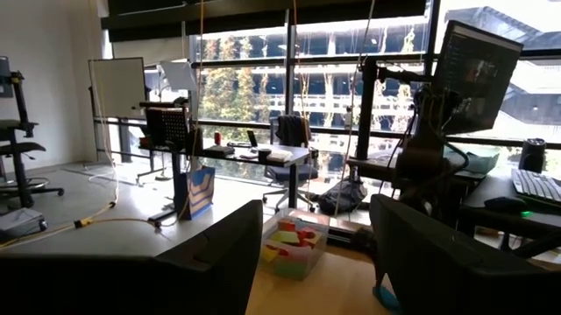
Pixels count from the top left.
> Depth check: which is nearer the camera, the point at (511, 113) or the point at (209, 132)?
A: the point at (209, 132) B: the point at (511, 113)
B: the point at (511, 113)
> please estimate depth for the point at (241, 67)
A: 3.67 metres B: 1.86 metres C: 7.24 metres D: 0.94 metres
A: 3.67 metres
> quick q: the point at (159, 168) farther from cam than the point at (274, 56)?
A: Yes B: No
A: Yes
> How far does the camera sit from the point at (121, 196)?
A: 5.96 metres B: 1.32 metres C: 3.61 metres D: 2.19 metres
C: 3.61 metres
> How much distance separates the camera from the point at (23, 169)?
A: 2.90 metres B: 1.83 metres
A: 2.90 metres
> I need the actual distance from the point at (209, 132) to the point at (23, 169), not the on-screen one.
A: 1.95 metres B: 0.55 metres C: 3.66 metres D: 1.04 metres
A: 1.95 metres
